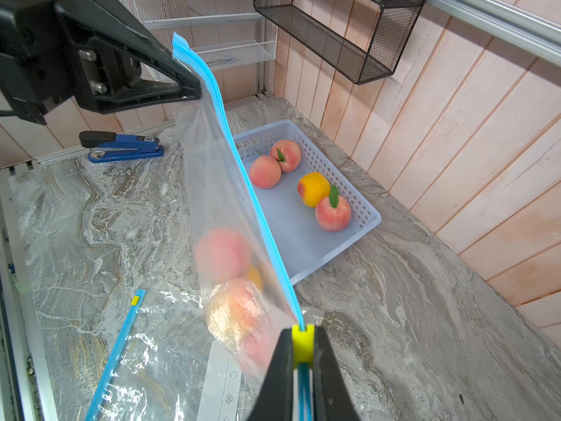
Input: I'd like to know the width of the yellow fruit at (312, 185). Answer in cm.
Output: For the yellow fruit at (312, 185), the width is 6.9 centimeters.
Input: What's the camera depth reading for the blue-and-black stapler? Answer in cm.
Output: Along the camera's viewing axis, the blue-and-black stapler is 53.6 centimeters out.
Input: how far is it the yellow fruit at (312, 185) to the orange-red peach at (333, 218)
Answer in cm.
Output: Straight-line distance, the yellow fruit at (312, 185) to the orange-red peach at (333, 218): 8.7 centimeters.
